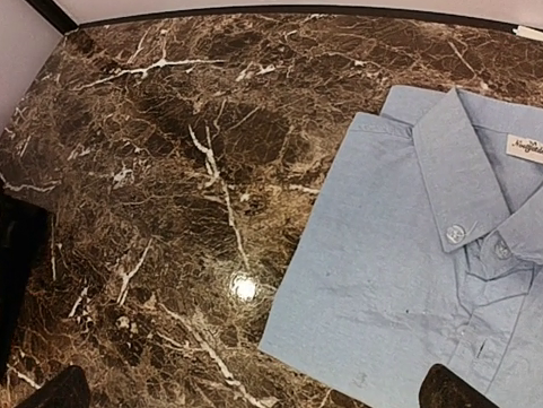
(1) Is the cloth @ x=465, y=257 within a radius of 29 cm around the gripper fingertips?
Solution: yes
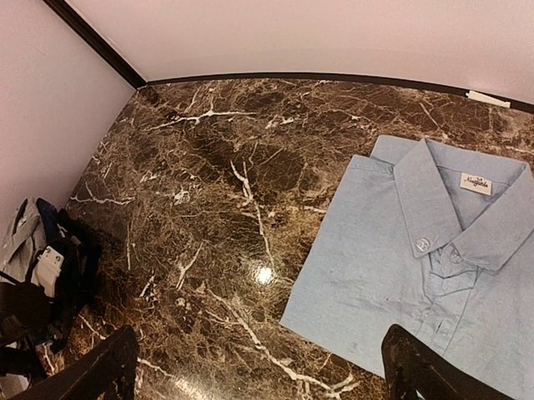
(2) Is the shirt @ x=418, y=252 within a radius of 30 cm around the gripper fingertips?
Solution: yes
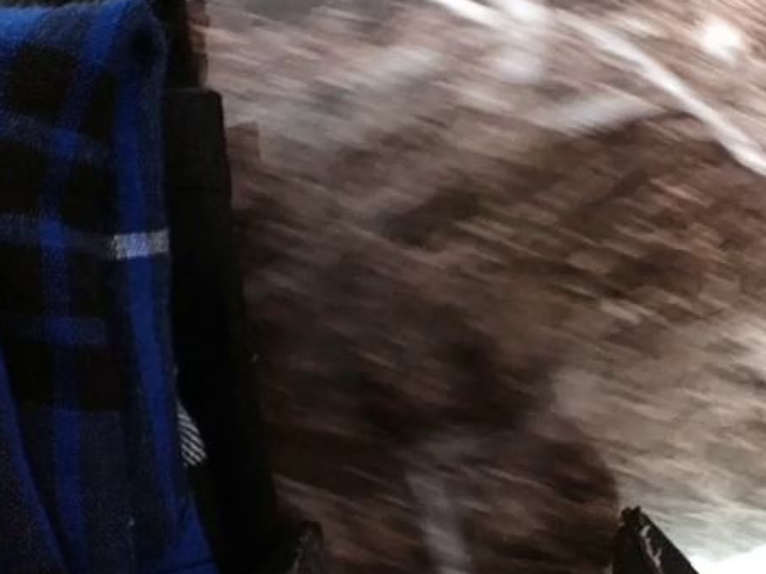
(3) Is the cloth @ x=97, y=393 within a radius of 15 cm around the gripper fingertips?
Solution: yes
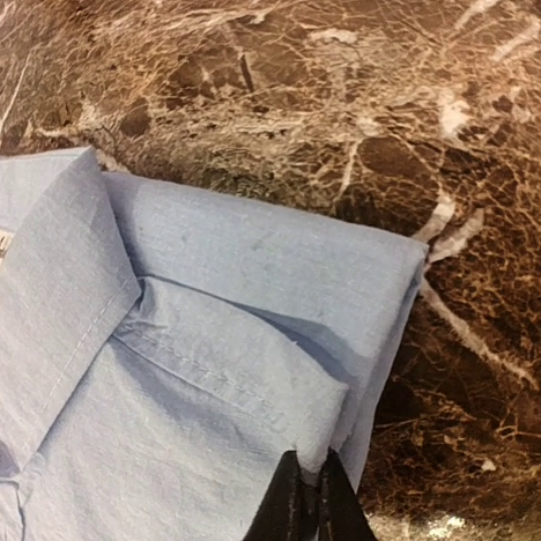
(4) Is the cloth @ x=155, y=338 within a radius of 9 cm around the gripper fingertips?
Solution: yes
